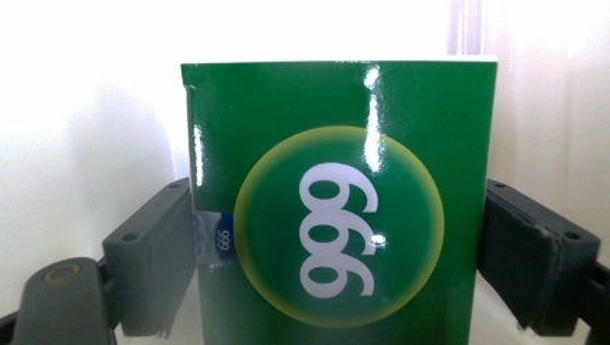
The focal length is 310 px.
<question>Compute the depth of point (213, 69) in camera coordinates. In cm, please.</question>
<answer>approx. 7.2 centimetres</answer>
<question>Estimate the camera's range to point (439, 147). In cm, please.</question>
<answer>approx. 7.3 centimetres</answer>
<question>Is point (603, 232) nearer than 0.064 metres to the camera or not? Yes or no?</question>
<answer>no</answer>
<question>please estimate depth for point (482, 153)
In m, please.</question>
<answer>approx. 0.074 metres</answer>
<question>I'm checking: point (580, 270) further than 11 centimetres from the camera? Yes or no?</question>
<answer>no</answer>
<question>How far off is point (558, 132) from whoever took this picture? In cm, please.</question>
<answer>approx. 14.6 centimetres</answer>
